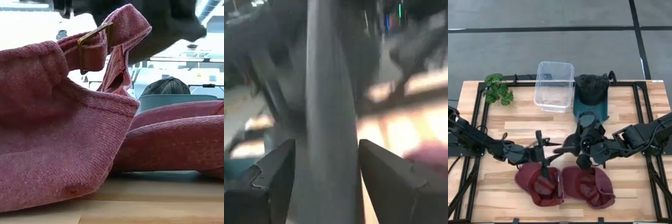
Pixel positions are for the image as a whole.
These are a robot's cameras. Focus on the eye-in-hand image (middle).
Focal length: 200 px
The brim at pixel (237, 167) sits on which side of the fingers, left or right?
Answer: Left, no doubt.
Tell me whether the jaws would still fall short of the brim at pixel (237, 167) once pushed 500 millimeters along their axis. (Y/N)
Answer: N.
